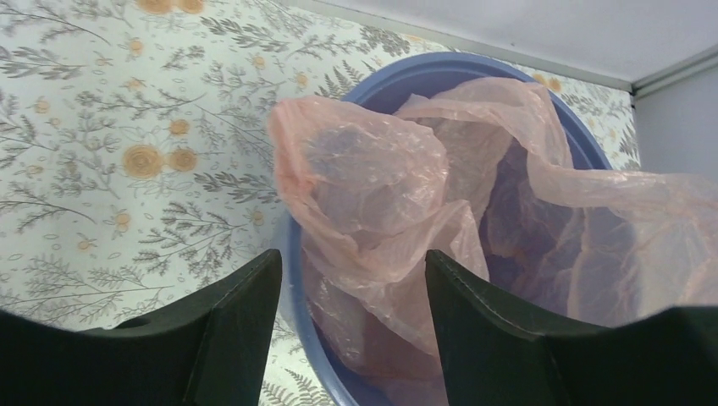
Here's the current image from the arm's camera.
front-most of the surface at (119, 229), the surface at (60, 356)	the surface at (60, 356)
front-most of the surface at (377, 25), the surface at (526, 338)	the surface at (526, 338)
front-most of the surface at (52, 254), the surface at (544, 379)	the surface at (544, 379)
